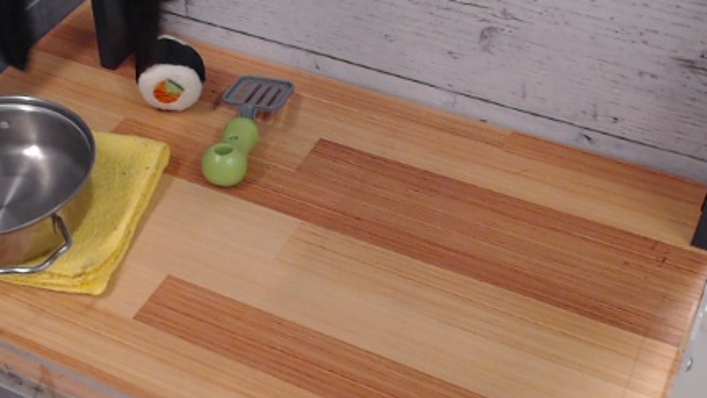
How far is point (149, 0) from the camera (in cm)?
41.0
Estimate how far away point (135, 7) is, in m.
0.413
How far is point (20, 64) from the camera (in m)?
0.440
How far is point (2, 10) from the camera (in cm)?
41.3
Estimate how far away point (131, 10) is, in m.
0.414
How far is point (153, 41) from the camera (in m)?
0.430
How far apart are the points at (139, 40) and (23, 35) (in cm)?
5.7
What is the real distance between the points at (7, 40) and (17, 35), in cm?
0.7
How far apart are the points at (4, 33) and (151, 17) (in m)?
0.064
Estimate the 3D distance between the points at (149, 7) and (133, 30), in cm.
1.5
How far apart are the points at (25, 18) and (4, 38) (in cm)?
2.5
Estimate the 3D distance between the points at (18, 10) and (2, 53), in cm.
2.0
